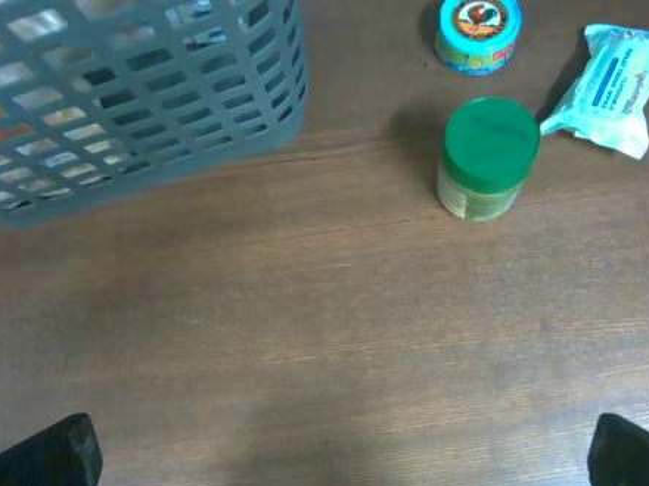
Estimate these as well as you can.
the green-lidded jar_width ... 6.0 cm.
